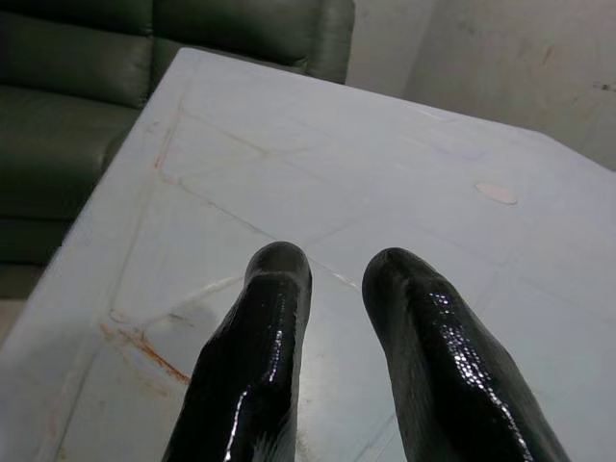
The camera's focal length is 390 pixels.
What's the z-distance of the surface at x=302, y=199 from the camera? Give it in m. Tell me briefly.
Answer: Looking through the camera, the surface at x=302, y=199 is about 0.295 meters away.
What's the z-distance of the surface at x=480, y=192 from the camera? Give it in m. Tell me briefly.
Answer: Looking through the camera, the surface at x=480, y=192 is about 0.412 meters away.
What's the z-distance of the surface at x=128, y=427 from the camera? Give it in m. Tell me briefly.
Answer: Looking through the camera, the surface at x=128, y=427 is about 0.127 meters away.
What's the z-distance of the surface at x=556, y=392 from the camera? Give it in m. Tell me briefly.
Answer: Looking through the camera, the surface at x=556, y=392 is about 0.192 meters away.
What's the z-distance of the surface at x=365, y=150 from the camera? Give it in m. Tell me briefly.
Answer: Looking through the camera, the surface at x=365, y=150 is about 0.431 meters away.
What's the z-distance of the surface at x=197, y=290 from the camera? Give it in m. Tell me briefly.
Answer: Looking through the camera, the surface at x=197, y=290 is about 0.188 meters away.
